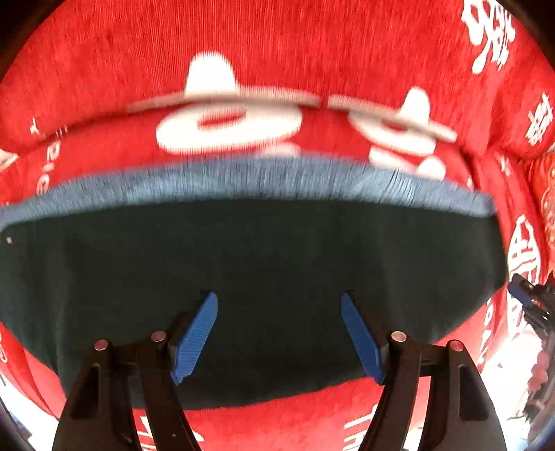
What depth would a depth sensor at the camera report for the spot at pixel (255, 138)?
~173 millimeters
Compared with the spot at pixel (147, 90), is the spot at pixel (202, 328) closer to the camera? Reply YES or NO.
YES
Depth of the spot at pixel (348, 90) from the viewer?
~162 millimeters
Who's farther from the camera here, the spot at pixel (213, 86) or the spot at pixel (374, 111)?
the spot at pixel (374, 111)
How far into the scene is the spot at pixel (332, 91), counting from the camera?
~164 millimeters
